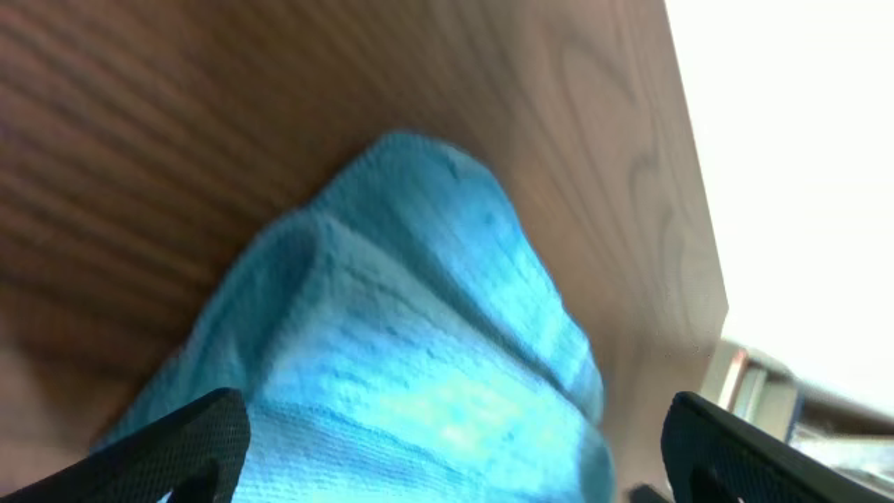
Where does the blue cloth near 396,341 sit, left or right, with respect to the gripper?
left
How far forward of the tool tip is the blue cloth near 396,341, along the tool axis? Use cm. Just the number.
5.1
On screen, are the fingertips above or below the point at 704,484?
above
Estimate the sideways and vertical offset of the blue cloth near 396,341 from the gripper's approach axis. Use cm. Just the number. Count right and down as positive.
(-1.7, 2.0)
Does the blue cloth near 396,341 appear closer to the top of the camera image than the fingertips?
yes
